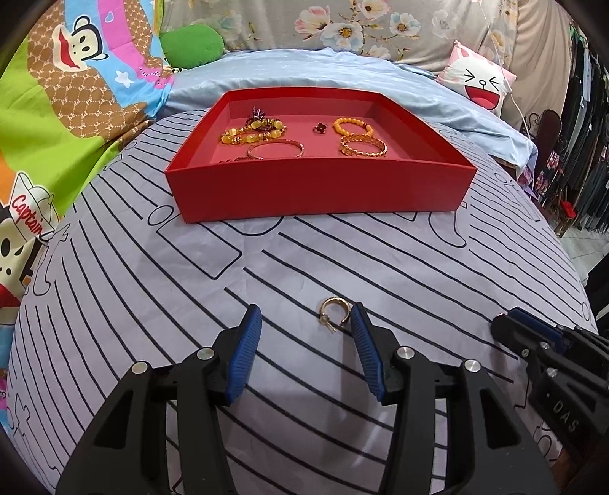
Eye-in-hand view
From the camera, how far is the pale blue blanket @ [304, 72]?
[A] 466mm
[B] 294mm
[C] 738mm
[D] 1169mm
=> [A] 466mm
What's the distance from my viewpoint to the striped grey sheet @ [151, 286]?
[A] 55mm
[B] 85mm
[C] 36mm
[D] 131mm
=> [D] 131mm
What's the as-the-crow-flies distance from the red tray @ [319, 186] to the striped grey sheet @ [151, 286]?
[A] 132mm
[B] 77mm
=> [A] 132mm
For the surface at [160, 115] and the red tray @ [319, 186], whose distance to the camera is larger?
[A] the red tray @ [319, 186]
[B] the surface at [160, 115]
=> [B] the surface at [160, 115]
Say the depth of the surface at [279, 149].
[A] 242mm
[B] 124mm
=> [A] 242mm
Checking: how far is the surface at [187, 156] from my camera right now?
[A] 292mm
[B] 161mm
=> [B] 161mm
Please report the distance between the lens and the surface at [163, 386].
[A] 88mm
[B] 60mm
=> [B] 60mm
Judging from the image, how far is the pale blue blanket @ [304, 72] from the surface at [163, 386]?
[A] 1030mm
[B] 633mm
=> [B] 633mm
